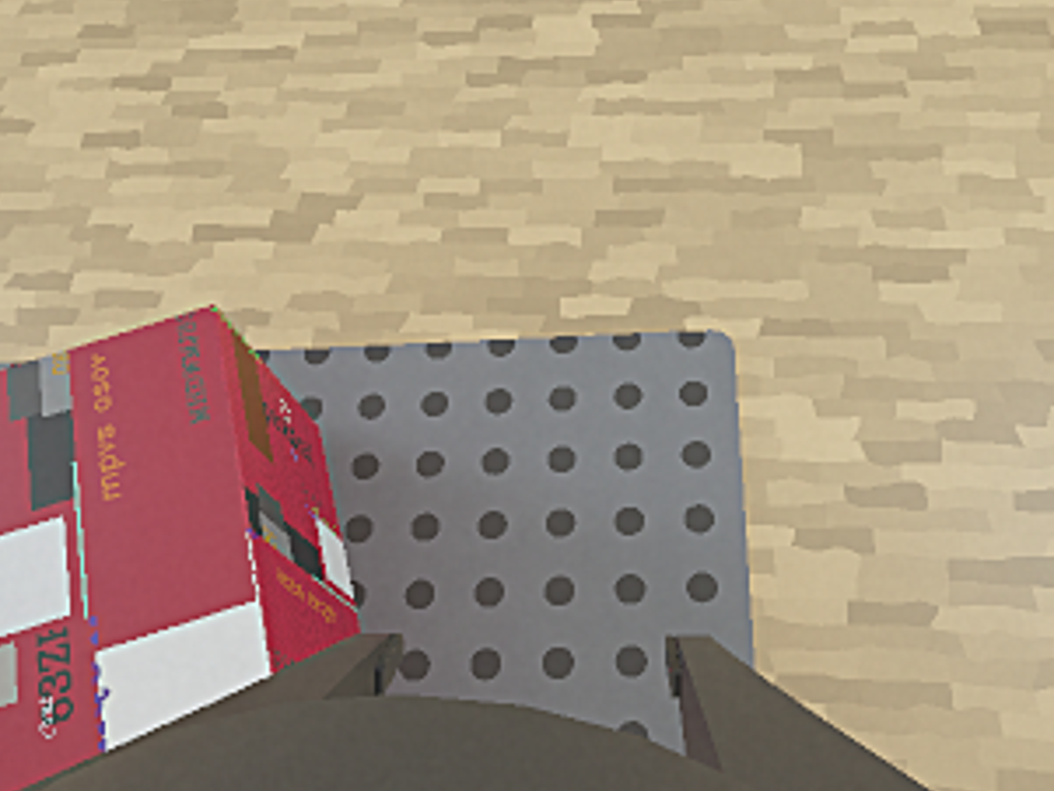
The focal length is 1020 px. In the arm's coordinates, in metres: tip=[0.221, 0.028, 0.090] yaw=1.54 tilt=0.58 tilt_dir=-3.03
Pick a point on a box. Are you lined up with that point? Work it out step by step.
Box: at (145, 540)
Where the gripper would land: (624, 771)
Gap right in the picture ≈ -0.122 m
Gap up in the picture ≈ 0.049 m
Picture right, in the arm's axes = (cos(yaw), sin(yaw)) = (cos(1.54), sin(1.54)) = (0.031, 1.000)
Picture up, in the arm's axes = (-sin(yaw), cos(yaw)) = (-1.000, 0.031)
Move = gap right × picture right + gap up × picture up = -0.122 × (0.031, 1.000) + 0.049 × (-1.000, 0.031) = (-0.053, -0.120) m
Target = tip + move = (0.221, 0.028) + (-0.053, -0.120) = (0.168, -0.092) m
Length of the move = √((-0.053)² + (-0.120)²) = 0.131 m
Lined up (within 0.02 m)? 0.131 ≥ 0.02, so no
